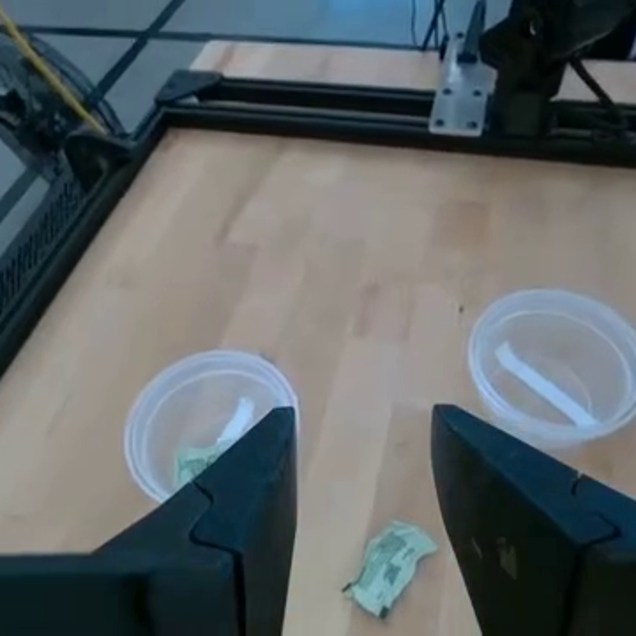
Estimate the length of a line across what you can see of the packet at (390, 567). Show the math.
Actual span ≈ 3.1 cm
Edges: (366, 549), (409, 582)
Apparent span = √((409 − 366)² + (582 − 549)²) = 54 px
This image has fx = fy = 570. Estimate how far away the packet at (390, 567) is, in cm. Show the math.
Depth = focal length × actual span / apparent span = 570 × 3.1 / 54 = 32.7 cm
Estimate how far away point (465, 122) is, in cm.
55.6
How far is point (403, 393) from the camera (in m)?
0.41
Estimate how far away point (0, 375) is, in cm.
44.8
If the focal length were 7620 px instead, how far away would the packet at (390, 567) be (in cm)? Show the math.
Depth = focal length × actual span / apparent span = 7620 × 3.1 / 54 = 437.4 cm
